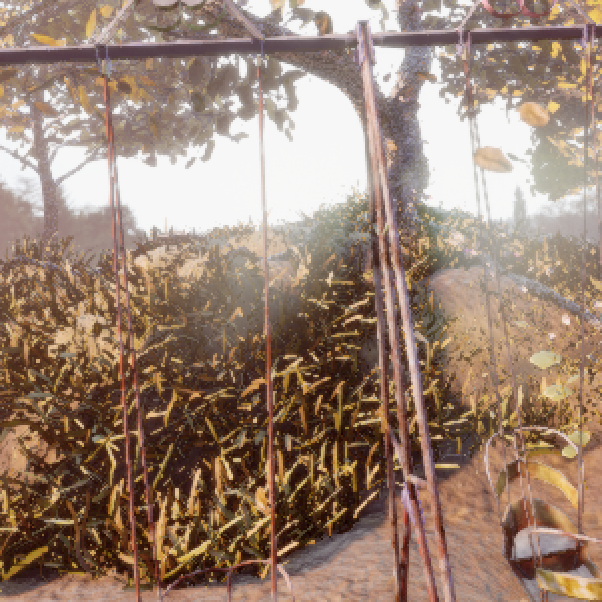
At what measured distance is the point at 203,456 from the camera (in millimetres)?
12158

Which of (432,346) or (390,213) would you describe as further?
(432,346)

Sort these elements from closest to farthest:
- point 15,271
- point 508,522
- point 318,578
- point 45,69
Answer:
1. point 508,522
2. point 318,578
3. point 15,271
4. point 45,69

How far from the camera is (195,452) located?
12191mm

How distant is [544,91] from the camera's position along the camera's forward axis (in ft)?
145

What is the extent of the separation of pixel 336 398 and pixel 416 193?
11.0m

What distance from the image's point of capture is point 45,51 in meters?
5.92

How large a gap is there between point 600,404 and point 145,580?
26.1 ft

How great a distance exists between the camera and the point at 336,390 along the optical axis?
38.1ft

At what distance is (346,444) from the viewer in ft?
36.2

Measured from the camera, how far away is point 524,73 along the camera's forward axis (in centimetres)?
3805

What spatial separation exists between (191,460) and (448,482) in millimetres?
4409

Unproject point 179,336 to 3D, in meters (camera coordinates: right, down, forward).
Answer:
(-2.12, 0.52, 12.48)

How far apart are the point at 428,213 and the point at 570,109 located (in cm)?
2745

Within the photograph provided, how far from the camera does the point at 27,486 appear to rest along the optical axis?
446 inches

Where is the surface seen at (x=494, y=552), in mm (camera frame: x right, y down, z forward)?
(2798, 3464, 9569)

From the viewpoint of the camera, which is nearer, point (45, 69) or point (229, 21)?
point (229, 21)

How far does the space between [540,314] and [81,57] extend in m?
11.1

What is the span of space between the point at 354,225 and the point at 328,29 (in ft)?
31.2

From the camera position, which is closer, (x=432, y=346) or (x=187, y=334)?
(x=187, y=334)

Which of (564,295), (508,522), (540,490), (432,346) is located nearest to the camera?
(508,522)

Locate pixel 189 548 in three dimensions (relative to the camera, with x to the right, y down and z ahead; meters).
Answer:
(-1.36, 3.13, 9.51)

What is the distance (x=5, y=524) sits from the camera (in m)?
10.7
